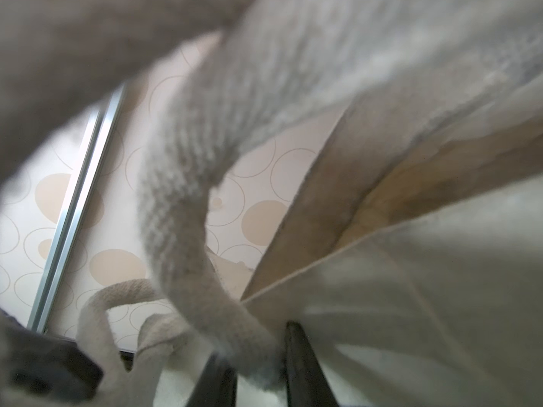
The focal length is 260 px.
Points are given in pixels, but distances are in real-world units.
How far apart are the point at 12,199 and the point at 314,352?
55.4cm

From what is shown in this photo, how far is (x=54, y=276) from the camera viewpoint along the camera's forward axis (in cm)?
46.4

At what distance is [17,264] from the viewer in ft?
1.544

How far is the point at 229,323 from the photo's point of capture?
0.226 ft

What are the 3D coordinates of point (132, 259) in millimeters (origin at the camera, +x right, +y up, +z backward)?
(-278, -103, -507)

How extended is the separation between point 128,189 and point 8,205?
19.5 cm

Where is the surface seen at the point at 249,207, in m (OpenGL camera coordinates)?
(-0.043, -0.007, -0.495)

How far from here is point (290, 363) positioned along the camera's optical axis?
76 millimetres

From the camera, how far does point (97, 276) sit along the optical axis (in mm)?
511

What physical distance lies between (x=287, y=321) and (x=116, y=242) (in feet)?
1.635

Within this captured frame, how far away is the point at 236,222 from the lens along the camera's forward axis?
50.7cm

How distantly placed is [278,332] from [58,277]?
1.823 ft

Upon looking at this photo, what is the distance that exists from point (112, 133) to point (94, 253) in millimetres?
236

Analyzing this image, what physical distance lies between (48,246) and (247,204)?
0.374 metres

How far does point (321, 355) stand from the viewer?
0.278 ft

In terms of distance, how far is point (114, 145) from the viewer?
0.394 meters

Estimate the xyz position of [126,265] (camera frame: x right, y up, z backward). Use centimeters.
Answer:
(-29.3, -11.6, -51.1)

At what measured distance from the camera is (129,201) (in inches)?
17.49
